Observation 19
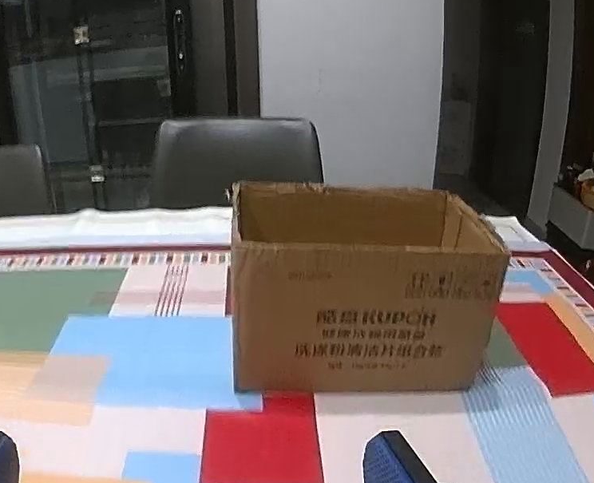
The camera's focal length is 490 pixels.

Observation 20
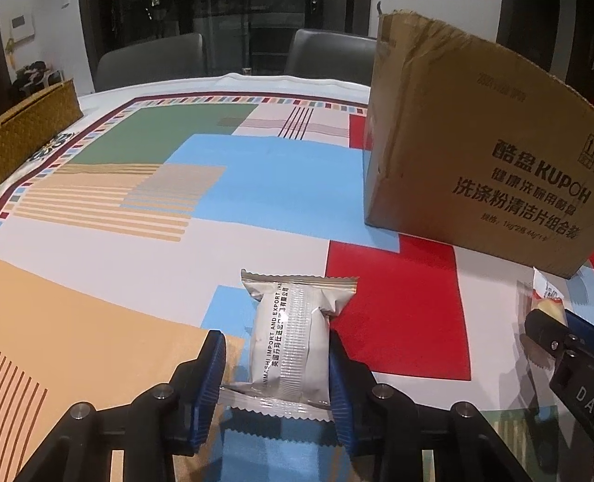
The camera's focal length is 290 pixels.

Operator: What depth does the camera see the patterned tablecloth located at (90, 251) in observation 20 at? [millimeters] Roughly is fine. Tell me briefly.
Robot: About 174 mm from the camera.
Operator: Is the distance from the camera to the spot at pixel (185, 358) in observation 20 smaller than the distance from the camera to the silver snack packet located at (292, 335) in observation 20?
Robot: nope
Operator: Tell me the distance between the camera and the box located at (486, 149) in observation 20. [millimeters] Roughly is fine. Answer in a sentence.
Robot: The camera is 138 mm from the box located at (486, 149) in observation 20.
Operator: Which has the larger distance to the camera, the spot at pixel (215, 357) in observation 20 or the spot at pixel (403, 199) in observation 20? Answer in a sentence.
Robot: The spot at pixel (403, 199) in observation 20 is further away.
